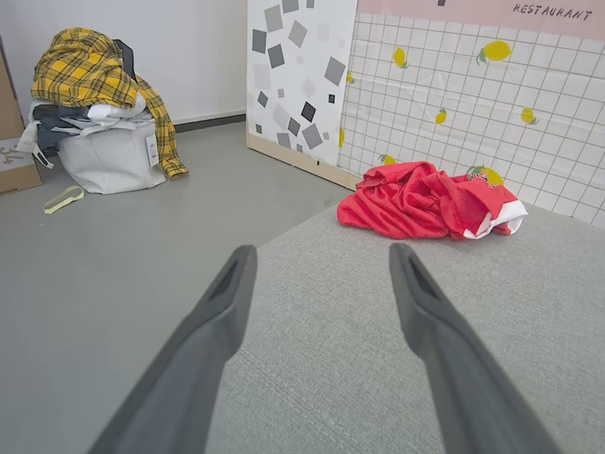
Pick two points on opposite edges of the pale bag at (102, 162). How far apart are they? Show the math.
Real size ~ 31.3 cm
Opposite edges: (67, 170), (157, 152)
Apparent size = sqrt((157 - 67)**2 + (170 - 152)**2) = 92 px
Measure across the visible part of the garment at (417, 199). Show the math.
Real size ~ 21.2 cm
Opposite edges: (344, 199), (520, 201)
Apparent size = sqrt((520 - 344)**2 + (201 - 199)**2) = 176 px
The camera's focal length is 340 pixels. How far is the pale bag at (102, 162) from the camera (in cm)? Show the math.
Distance = focal length * real size / apparent size = 340 * 31.3 / 92 = 115.7 cm
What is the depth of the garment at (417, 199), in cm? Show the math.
Distance = focal length * real size / apparent size = 340 * 21.2 / 176 = 41.0 cm
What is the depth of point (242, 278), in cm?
9.3
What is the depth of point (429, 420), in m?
0.237
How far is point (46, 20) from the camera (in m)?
1.201
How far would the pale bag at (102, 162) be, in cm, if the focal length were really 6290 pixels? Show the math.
Distance = focal length * real size / apparent size = 6290 * 31.3 / 92 = 2140.0 cm
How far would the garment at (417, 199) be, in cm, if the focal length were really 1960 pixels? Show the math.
Distance = focal length * real size / apparent size = 1960 * 21.2 / 176 = 236.1 cm
